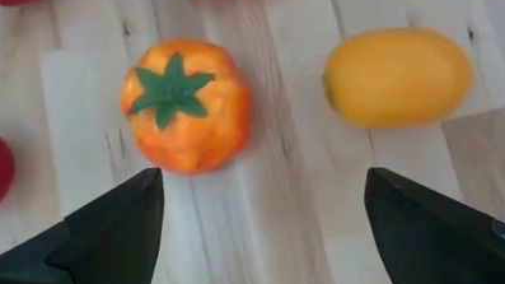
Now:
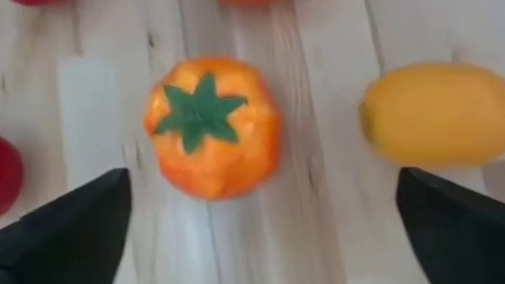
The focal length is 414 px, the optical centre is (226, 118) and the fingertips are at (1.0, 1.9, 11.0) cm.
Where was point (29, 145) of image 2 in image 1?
[19, 139]
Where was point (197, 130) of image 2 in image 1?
[169, 108]
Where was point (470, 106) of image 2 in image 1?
[423, 67]
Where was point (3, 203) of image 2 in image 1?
out of view
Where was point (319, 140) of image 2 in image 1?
[290, 112]
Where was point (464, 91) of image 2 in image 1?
[414, 52]
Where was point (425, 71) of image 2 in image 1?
[378, 37]
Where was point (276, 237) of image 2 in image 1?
[256, 206]
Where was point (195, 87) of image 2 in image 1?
[164, 68]
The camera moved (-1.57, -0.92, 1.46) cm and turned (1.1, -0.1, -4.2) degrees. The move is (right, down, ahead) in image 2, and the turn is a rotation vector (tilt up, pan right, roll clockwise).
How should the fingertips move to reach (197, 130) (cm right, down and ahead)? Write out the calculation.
Match in image 1: (169, 108)
Lens distortion: small
With the camera's turn undone = (169, 108) rotated by (-1.1, 0.1, 4.2) degrees = (170, 112)
Parallax in x = 170 - 197 = -27 px
Pixels from centre = 170 - 226 = -56 px
Depth = (focal length * move right - pixels from centre * move ahead) / parallax = (414 * (-1.57) - (-56) * 1.46) / (-27) = (-649.98 - (-81.76)) / (-27) = -568.22 / (-27) = 21.0 cm
Right of the camera = (x - centre x) * depth / focal length = (197 - 226) * 21.0 / 414 = -1.5 cm
Down from the camera = (y - centre y) * depth / focal length = (130 - 118) * 21.0 / 414 = 0.6 cm
From the fingertips = (right, down, depth) - fingertips = (-1.5, 0.6, 21.0) - (1.0, 1.9, 11.0) = (-2.5, -1.3, 10.0) cm
Between the fingers? no
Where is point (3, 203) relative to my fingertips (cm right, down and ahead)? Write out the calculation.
Match in image 1: out of view, so can't triangulate
Depth ~ 25.6 cm
Right of the camera ~ -14.0 cm
Down from the camera ~ 5.3 cm
From the fingertips = (right, down, depth) - fingertips = (-14.0, 5.3, 25.6) - (1.0, 1.9, 11.0) = (-15.0, 3.4, 14.6) cm
Between the fingers? no
